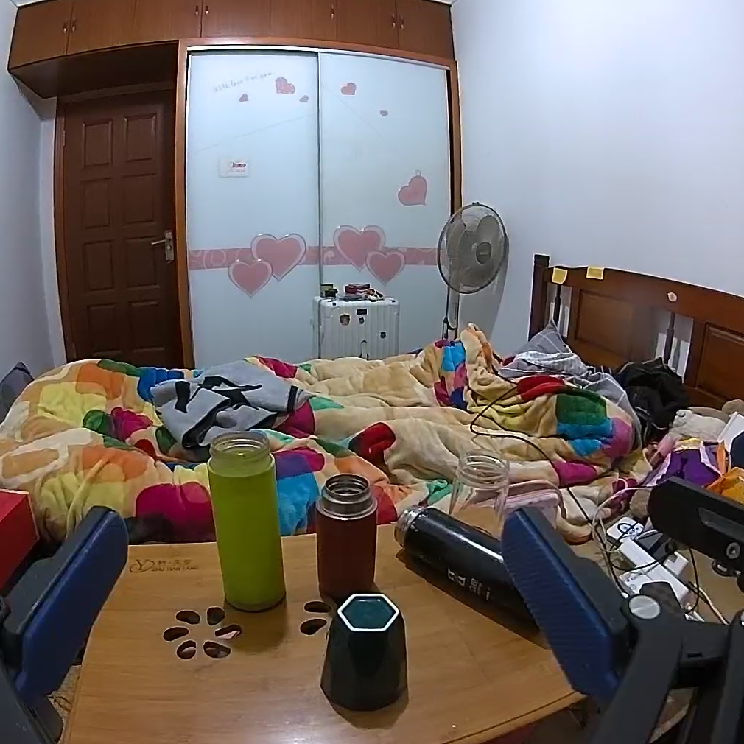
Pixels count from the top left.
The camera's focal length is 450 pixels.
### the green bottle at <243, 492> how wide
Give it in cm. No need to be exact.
About 6 centimetres.

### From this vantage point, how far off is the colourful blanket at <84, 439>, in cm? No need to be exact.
About 81 centimetres.

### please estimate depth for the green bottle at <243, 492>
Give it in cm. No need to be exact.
About 39 centimetres.

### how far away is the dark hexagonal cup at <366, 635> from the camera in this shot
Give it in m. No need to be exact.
About 0.29 metres.

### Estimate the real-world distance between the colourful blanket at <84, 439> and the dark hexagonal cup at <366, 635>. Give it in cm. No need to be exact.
About 72 centimetres.

